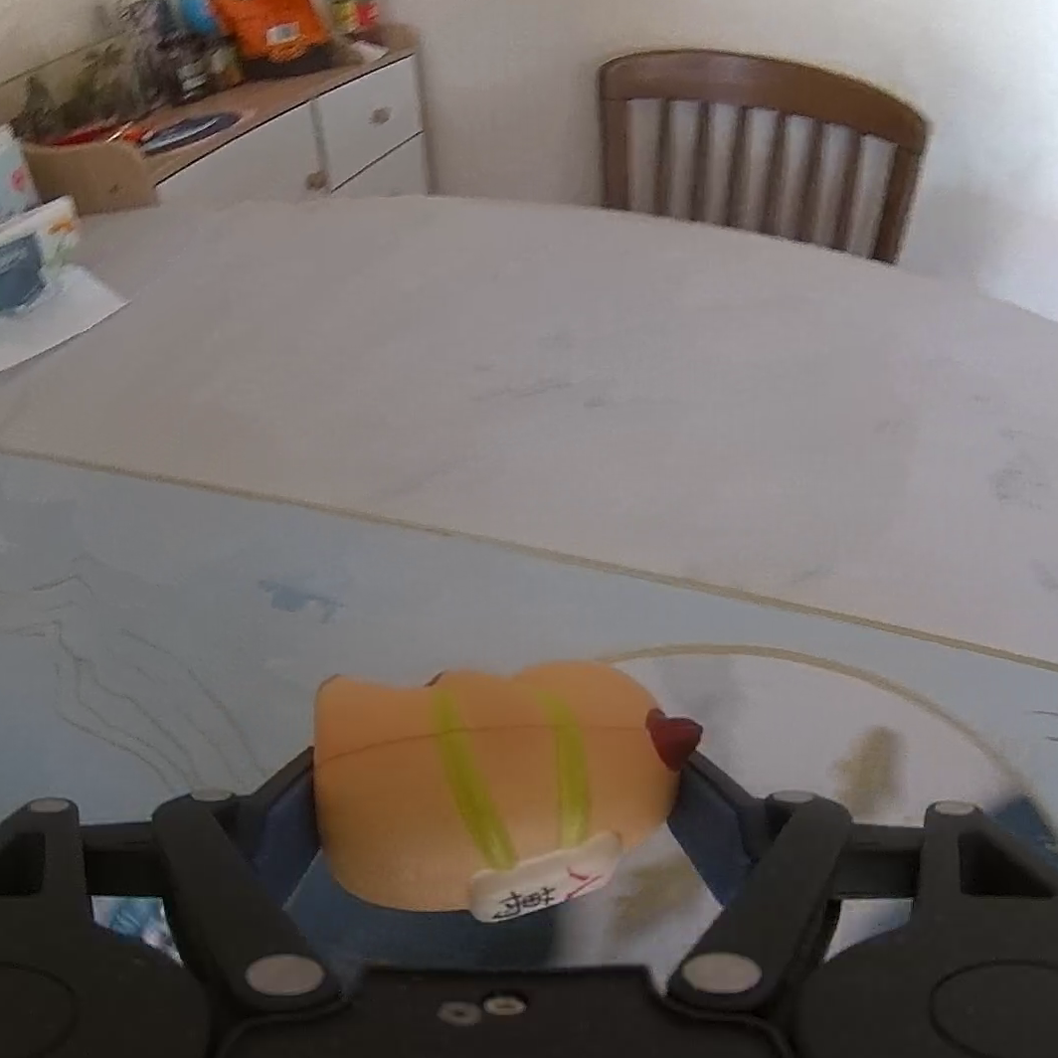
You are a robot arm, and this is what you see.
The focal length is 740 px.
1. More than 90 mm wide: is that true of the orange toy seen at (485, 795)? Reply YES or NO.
NO.
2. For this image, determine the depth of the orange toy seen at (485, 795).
Approximately 4.4 in.
